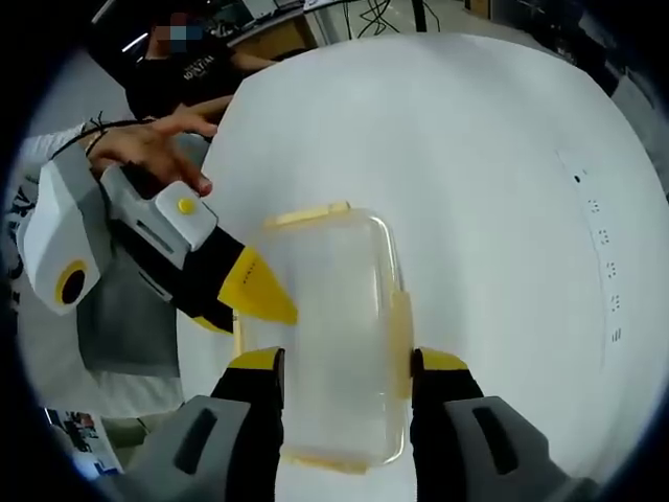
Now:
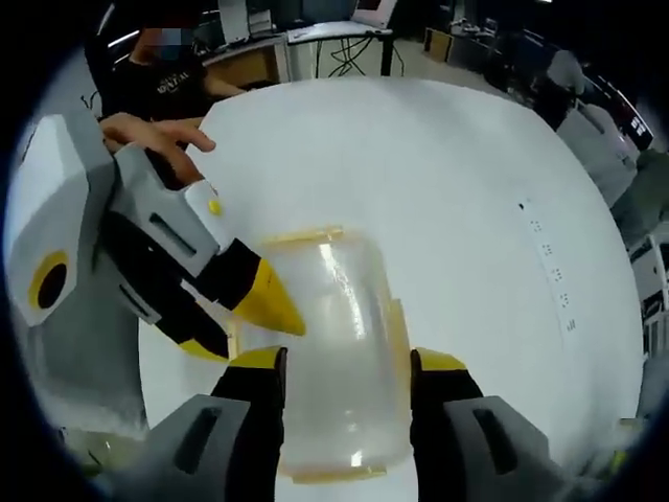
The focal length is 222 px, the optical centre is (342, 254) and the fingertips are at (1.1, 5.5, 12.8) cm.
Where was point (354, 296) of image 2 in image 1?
[360, 281]
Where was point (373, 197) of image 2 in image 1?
[395, 167]
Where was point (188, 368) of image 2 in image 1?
[216, 341]
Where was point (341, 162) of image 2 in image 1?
[365, 130]
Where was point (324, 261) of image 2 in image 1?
[328, 243]
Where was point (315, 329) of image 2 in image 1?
[318, 316]
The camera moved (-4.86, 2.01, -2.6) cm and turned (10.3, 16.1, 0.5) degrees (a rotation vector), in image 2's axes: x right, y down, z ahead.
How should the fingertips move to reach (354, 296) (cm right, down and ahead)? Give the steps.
Same point in image 1: (360, 281)
Lens distortion: small
Corrected for the turn = (360, 281) rotated by (-10.3, -16.1, -0.5) degrees = (297, 324)
Disparity in x = 297 − 354 = -57 px
Pixels from centre = 297 − 342 = -45 px
Depth = (focal length × move right − pixels from centre × move ahead) ÷ disparity = (222 × (-4.86) − (-45) × (-2.6)) ÷ (-57) = (-1078.92 − 117) ÷ (-57) = -1195.92 ÷ (-57) = 21.0 cm
Right of the camera = (x − centre x) × depth ÷ focal length = (354 − 342) × 21.0 ÷ 222 = 1.1 cm
Down from the camera = (y − centre y) × depth ÷ focal length = (296 − 254) × 21.0 ÷ 222 = 4.0 cm
From the fingertips = (right, down, depth) − fingertips = (1.1, 4.0, 21.0) − (1.1, 5.5, 12.8) = (0.0, -1.5, 8.2) cm
Between the fingers? no
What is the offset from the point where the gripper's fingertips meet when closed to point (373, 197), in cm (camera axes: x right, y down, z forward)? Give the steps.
Same point in image 1: (395, 167)
Lens distortion: small
Corrected for the turn = (395, 167) rotated by (-10.3, -16.1, -0.5) degrees = (330, 212)
Disparity in x = 330 − 373 = -43 px
Pixels from centre = 330 − 342 = -12 px
Depth = (focal length × move right − pixels from centre × move ahead) ÷ disparity = (222 × (-4.86) − (-12) × (-2.6)) ÷ (-43) = (-1078.92 − 31.2) ÷ (-43) = -1110.12 ÷ (-43) = 25.8 cm
Right of the camera ≈ 3.7 cm
Down from the camera ≈ -6.9 cm
From the fingertips = (right, down, depth) − fingertips = (3.7, -6.9, 25.8) − (1.1, 5.5, 12.8) = (2.6, -12.4, 13.0) cm
Between the fingers? no
